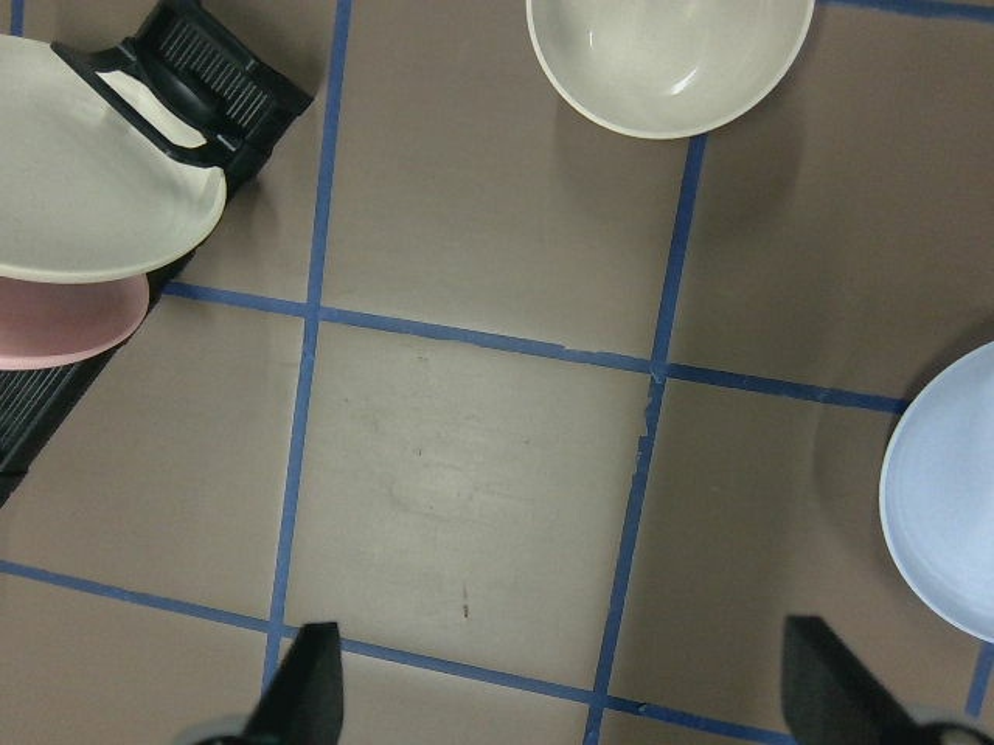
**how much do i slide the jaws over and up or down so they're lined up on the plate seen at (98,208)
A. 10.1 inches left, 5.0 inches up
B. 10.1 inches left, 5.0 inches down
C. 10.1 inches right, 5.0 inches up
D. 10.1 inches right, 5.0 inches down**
A

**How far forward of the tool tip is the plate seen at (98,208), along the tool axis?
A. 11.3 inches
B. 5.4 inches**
A

